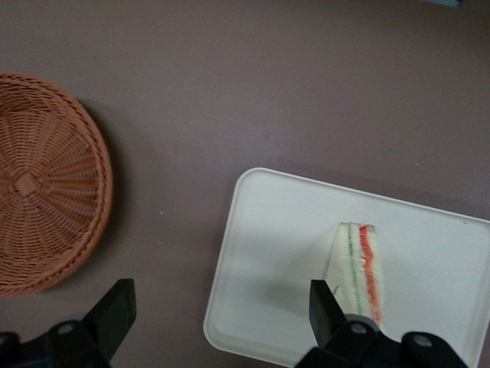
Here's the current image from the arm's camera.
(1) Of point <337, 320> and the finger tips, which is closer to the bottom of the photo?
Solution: Point <337, 320> is nearer the bottom of the photo than the finger tips.
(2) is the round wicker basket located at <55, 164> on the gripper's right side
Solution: no
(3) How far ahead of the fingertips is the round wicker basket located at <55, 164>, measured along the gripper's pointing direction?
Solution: 27.1 cm more.
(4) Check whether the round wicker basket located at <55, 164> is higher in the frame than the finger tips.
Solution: Yes.
